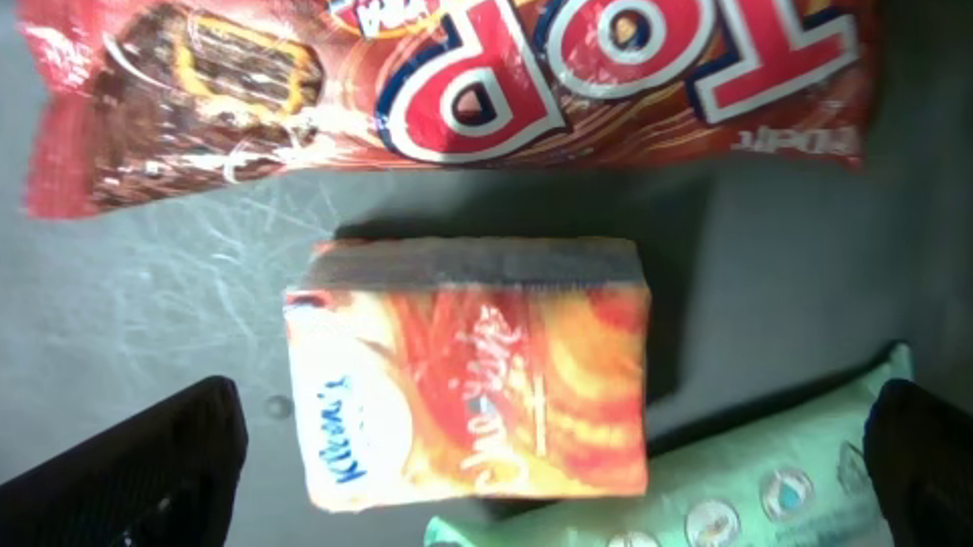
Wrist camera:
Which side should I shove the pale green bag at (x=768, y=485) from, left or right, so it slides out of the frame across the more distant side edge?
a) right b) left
a
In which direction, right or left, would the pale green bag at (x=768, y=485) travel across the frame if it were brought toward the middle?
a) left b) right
a
